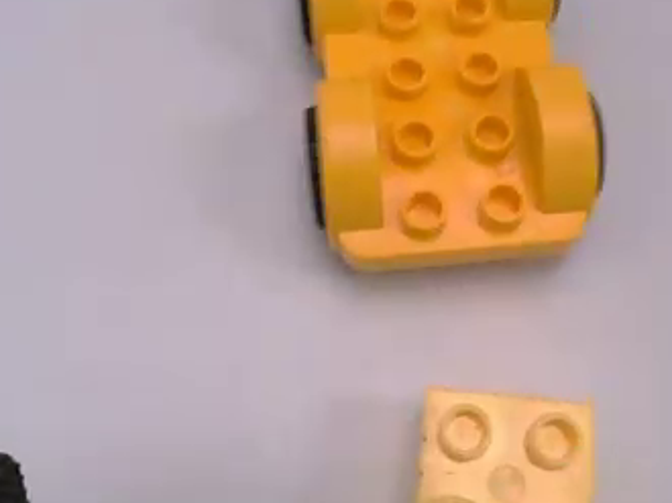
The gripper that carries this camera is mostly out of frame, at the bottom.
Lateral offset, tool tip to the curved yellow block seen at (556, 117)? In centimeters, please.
right by 2.9cm
